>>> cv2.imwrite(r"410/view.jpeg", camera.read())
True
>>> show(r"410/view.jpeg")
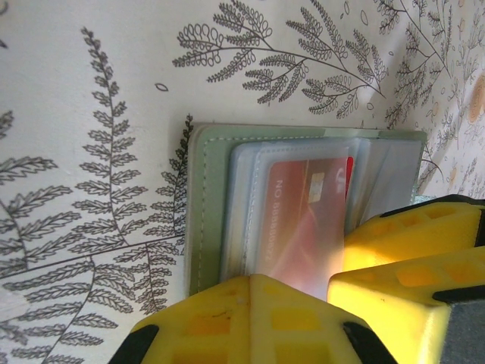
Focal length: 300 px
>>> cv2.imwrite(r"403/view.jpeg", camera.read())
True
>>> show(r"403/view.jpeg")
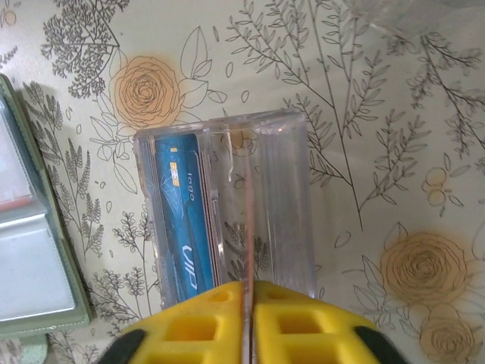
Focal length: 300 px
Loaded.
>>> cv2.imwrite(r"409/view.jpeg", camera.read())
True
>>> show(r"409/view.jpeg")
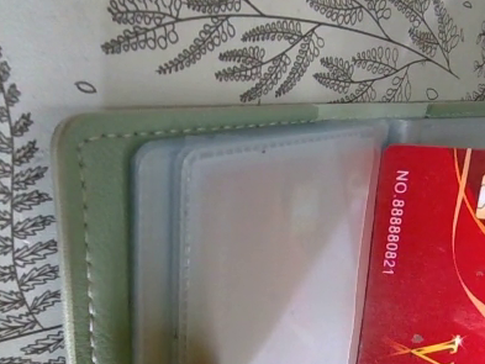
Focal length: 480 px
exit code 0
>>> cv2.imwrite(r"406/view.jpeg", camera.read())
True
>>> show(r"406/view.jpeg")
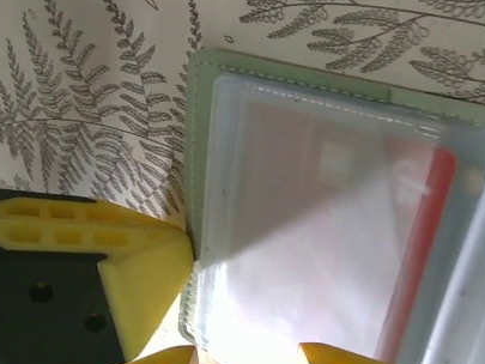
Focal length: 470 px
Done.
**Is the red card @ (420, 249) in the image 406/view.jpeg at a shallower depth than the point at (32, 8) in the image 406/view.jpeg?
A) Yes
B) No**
A) Yes

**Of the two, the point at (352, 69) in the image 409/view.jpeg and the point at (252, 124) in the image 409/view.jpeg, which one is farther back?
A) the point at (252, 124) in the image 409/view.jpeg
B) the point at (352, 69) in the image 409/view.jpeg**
B) the point at (352, 69) in the image 409/view.jpeg

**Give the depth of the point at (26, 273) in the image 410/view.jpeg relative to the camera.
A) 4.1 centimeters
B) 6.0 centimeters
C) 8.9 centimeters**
B) 6.0 centimeters

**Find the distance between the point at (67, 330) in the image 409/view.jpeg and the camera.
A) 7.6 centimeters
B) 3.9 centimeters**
A) 7.6 centimeters

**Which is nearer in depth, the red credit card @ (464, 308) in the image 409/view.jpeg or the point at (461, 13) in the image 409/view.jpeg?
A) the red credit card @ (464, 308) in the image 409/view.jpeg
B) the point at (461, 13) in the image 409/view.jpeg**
A) the red credit card @ (464, 308) in the image 409/view.jpeg

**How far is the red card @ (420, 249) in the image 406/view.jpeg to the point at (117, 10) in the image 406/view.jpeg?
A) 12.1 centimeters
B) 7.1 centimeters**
A) 12.1 centimeters

